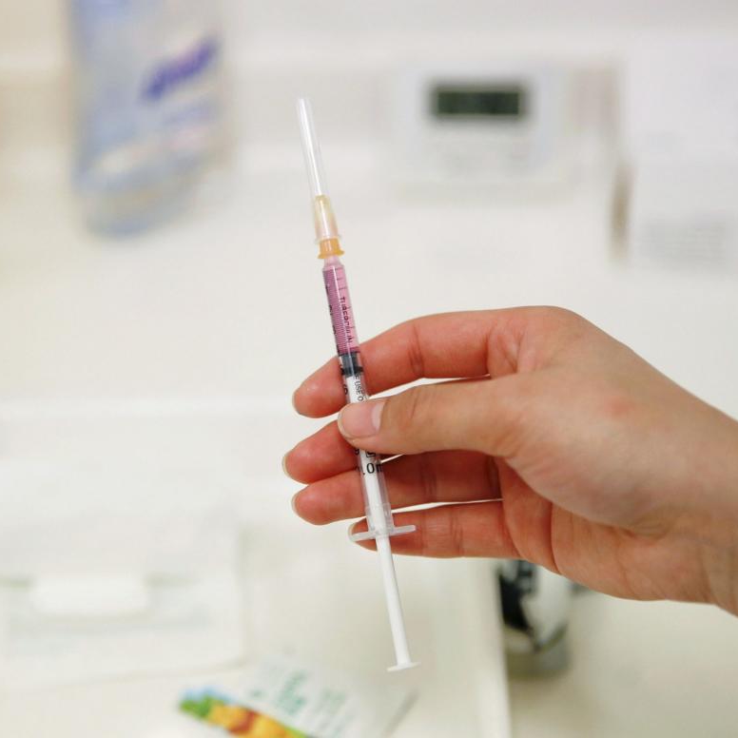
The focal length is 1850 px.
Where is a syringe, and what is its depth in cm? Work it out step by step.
Position in the image: (355, 387)
Opposite edges: (302, 99), (407, 666)
Apparent span = √((407 − 302)² + (666 − 99)²) = 577 px
Real span ≈ 16.9 cm
Distance from the camera = focal length × real span / apparent span = 1850 × 16.9 / 577 = 54.2 cm
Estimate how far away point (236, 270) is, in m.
0.756
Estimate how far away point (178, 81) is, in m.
0.744
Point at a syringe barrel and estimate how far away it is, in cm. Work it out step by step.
Position in the image: (356, 396)
Opposite edges: (333, 257), (382, 535)
Apparent span = √((382 − 333)² + (535 − 257)²) = 282 px
Real span ≈ 8.4 cm
Distance from the camera = focal length × real span / apparent span = 1850 × 8.4 / 282 = 55.1 cm
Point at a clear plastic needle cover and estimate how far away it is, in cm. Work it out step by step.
Position in the image: (311, 150)
Opposite edges: (301, 98), (319, 195)
Apparent span = √((319 − 301)² + (195 − 98)²) = 99 px
Real span ≈ 2.8 cm
Distance from the camera = focal length × real span / apparent span = 1850 × 2.8 / 99 = 52.3 cm
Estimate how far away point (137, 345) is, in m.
0.710
